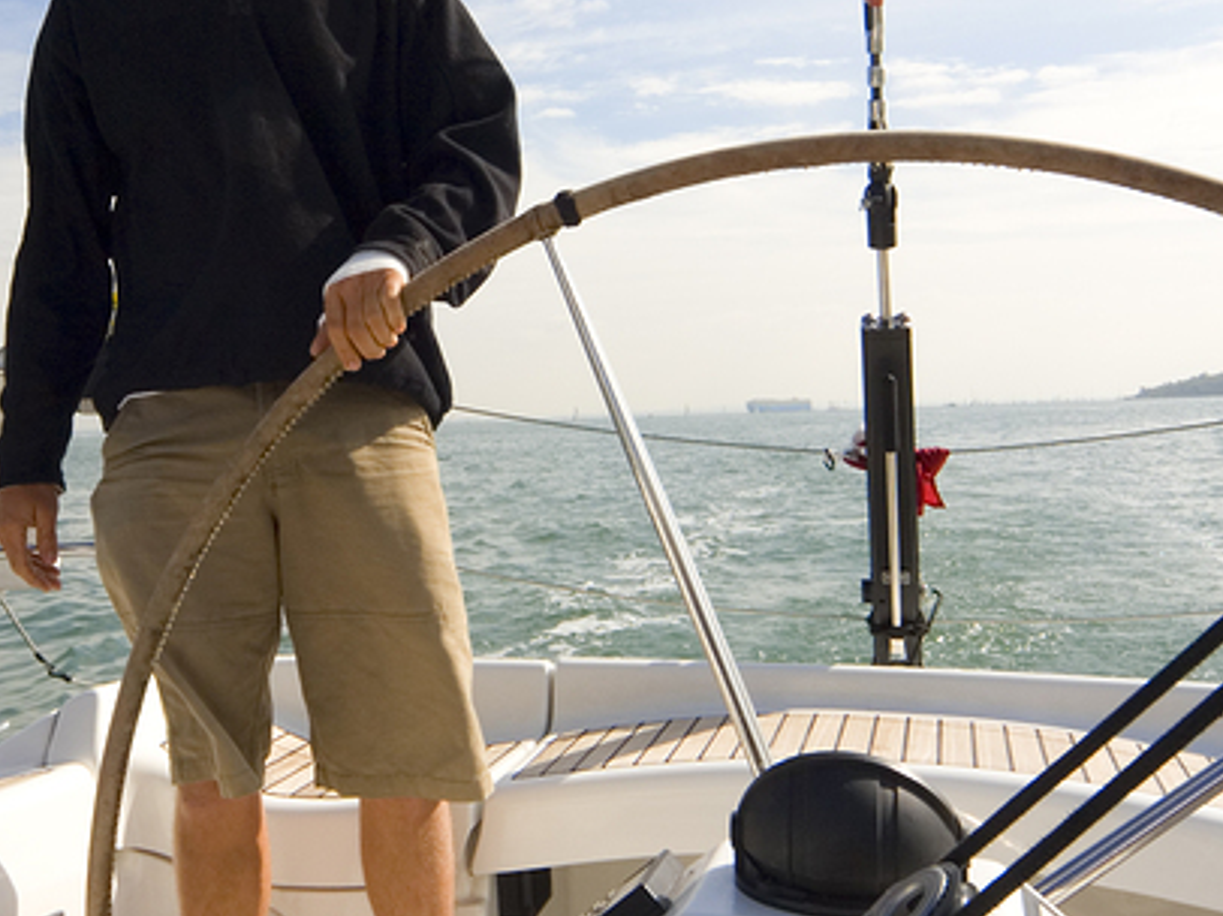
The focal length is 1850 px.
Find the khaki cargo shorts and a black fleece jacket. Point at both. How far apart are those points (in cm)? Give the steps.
Khaki cargo shorts: at (302, 586), depth ≈ 213.5 cm
Black fleece jacket: at (242, 164), depth ≈ 217.8 cm
Gap in the image plane ≈ 49.5 cm
Depth gap = 217.8 - 213.5 = 4.3 cm
Distance = √(gap in the image plane² + depth gap²) = √(49.5² + 4.3²) = 49.7 cm
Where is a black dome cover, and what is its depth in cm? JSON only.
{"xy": [835, 833], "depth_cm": 142.4}
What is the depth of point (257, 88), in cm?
220.7
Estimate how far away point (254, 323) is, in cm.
213.1
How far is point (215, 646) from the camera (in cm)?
213.0
